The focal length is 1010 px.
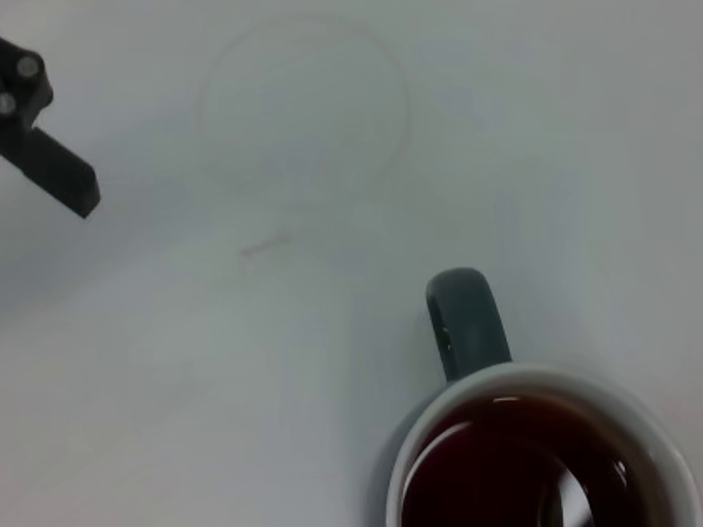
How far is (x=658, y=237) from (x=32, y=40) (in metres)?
0.25

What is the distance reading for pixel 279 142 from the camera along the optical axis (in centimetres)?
37.9

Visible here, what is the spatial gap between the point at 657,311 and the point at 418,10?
14.6 centimetres

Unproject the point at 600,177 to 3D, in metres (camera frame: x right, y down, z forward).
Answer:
(0.092, -0.032, 0.369)

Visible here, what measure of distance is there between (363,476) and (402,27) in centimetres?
17.1

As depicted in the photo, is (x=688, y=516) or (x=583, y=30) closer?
(x=688, y=516)

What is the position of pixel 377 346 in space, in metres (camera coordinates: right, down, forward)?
(0.009, 0.029, 0.356)

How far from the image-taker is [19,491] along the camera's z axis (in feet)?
1.14

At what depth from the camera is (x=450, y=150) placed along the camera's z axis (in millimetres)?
375

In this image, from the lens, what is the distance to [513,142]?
37.5 centimetres

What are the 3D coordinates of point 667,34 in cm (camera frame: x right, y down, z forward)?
(12.2, -8.8, 38.4)

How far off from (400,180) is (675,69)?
11.4 centimetres

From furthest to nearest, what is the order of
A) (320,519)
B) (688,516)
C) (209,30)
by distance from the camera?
1. (209,30)
2. (320,519)
3. (688,516)

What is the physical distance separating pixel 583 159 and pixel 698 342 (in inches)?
3.04

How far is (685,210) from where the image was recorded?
14.33 inches

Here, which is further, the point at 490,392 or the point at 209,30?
the point at 209,30

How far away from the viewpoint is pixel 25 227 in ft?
1.23

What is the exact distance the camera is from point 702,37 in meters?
0.38

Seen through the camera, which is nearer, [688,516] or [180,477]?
[688,516]

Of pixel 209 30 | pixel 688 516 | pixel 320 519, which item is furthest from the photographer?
pixel 209 30

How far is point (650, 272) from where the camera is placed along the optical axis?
35.8 centimetres

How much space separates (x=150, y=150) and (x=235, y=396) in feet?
0.32

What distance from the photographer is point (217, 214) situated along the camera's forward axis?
14.66 inches
